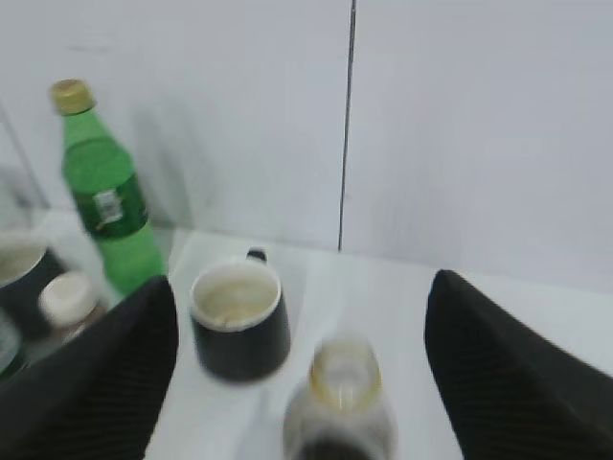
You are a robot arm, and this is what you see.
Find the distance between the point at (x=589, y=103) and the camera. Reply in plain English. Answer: The image puts the point at (x=589, y=103) at a depth of 14.4 inches.
